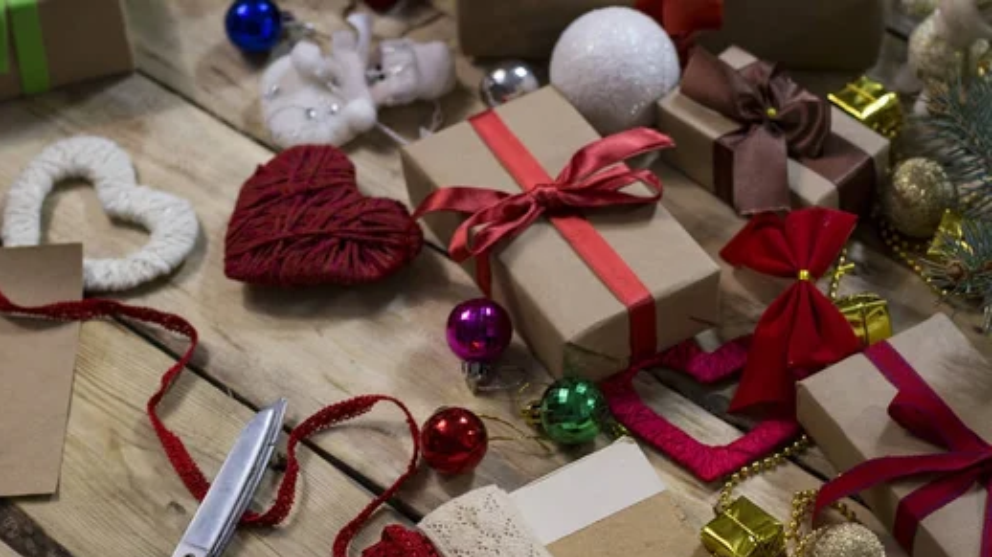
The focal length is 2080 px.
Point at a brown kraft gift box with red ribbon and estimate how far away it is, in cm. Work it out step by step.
Position in the image: (563, 234)
Endpoints: (441, 131), (686, 337)
Apparent size = √((686 − 441)² + (337 − 131)²) = 320 px
Physical size ≈ 16.5 cm
Distance from the camera = focal length × physical size / apparent size = 2080 × 16.5 / 320 = 107.2 cm
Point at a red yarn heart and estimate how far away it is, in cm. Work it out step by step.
Position in the image: (315, 224)
Endpoints: (230, 219), (420, 234)
Apparent size = √((420 − 230)² + (234 − 219)²) = 191 px
Physical size ≈ 10.1 cm
Distance from the camera = focal length × physical size / apparent size = 2080 × 10.1 / 191 = 110.0 cm
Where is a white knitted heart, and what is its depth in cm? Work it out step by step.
Position in the image: (113, 201)
Endpoints: (22, 173), (190, 249)
Apparent size = √((190 − 22)² + (249 − 173)²) = 184 px
Physical size ≈ 10.2 cm
Distance from the camera = focal length × physical size / apparent size = 2080 × 10.2 / 184 = 115.3 cm
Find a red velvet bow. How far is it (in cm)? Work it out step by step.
Position in the image: (552, 198)
Endpoints: (416, 217), (671, 146)
Apparent size = √((671 − 416)² + (217 − 146)²) = 265 px
Physical size ≈ 13.6 cm
Distance from the camera = focal length × physical size / apparent size = 2080 × 13.6 / 265 = 106.7 cm
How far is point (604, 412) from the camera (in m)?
1.045
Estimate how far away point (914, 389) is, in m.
1.004
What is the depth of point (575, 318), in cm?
103.4
